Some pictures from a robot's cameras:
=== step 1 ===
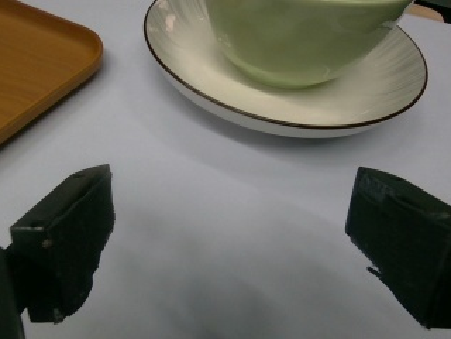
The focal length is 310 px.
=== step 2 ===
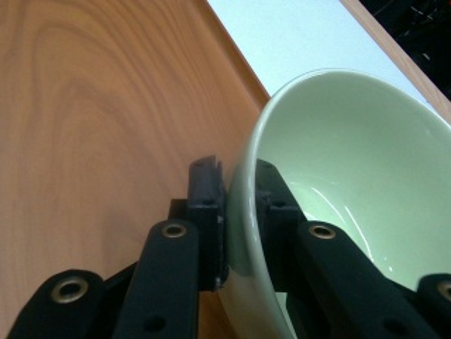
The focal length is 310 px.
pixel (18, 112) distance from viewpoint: 0.171 metres
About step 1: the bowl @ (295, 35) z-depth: 0.156 metres
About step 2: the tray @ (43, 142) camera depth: 0.168 metres
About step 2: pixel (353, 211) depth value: 0.183 metres
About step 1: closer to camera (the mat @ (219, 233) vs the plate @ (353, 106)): the mat
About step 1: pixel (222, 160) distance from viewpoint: 0.173 metres
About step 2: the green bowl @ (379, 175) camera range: 0.172 metres
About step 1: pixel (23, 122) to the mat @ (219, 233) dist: 0.120 metres
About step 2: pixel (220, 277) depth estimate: 0.080 metres
